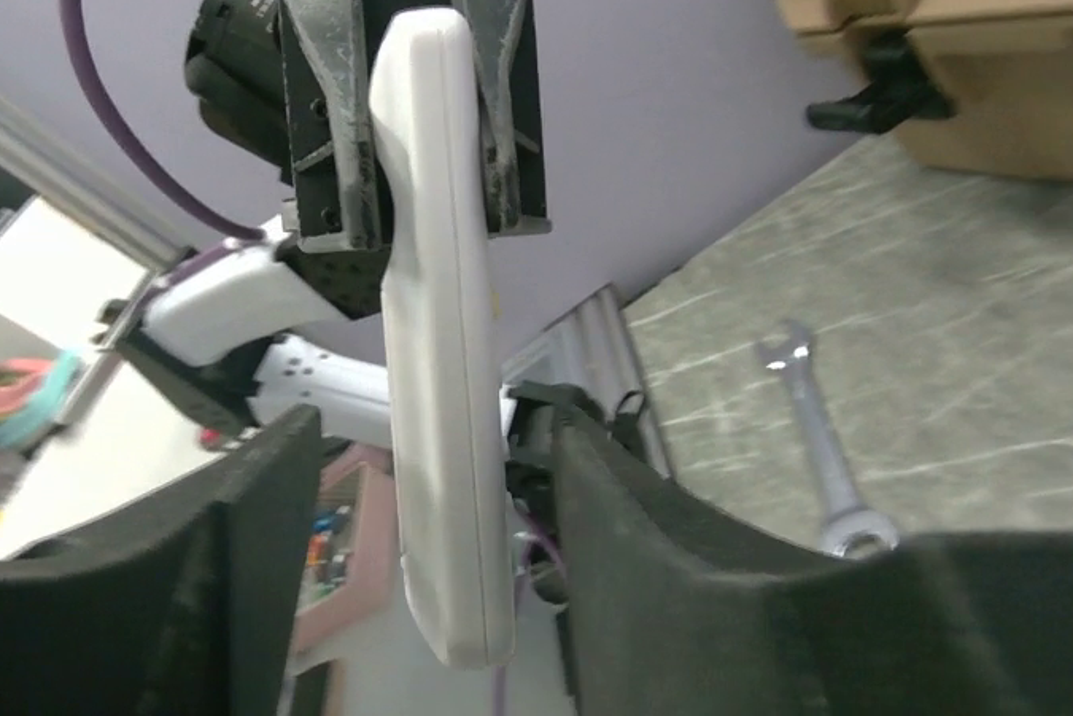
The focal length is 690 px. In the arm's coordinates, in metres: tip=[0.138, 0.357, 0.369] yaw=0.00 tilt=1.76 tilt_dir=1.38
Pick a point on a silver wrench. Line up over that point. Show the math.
Silver wrench: at (852, 524)
Going straight down, the gripper lands at: (434, 417)
Error right in the image ≈ 0.018 m
Error up in the image ≈ 0.172 m, ignoring height (the point only appears below the landing spot because of the viewpoint)
Image right, in the arm's axes = (cos(yaw), sin(yaw)) = (cos(0.00), sin(0.00)) = (1.000, 0.000)
Image up, in the arm's axes = (-sin(yaw), cos(yaw)) = (0.000, 1.000)
Move = error right × image right + error up × image up = 0.018 × (1.000, 0.000) + 0.172 × (0.000, 1.000) = (0.018, 0.172) m
New position = tip + move = (0.138, 0.357) + (0.018, 0.172) = (0.156, 0.529) m
Length of the move = √(0.018² + 0.172²) = 0.173 m
Lined up before the move (within 0.02 m)? 0.173 ≥ 0.02, so no
